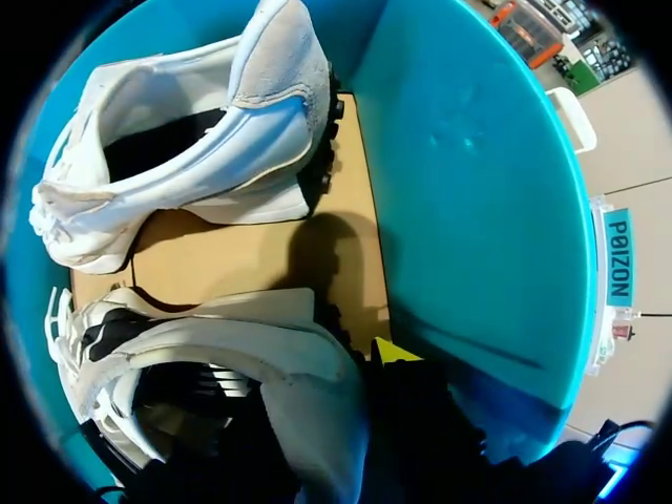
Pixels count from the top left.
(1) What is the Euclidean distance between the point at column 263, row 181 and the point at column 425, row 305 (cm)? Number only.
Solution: 10.0
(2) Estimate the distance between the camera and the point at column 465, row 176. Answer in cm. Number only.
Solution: 6.7
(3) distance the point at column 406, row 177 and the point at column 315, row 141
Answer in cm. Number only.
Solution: 5.1
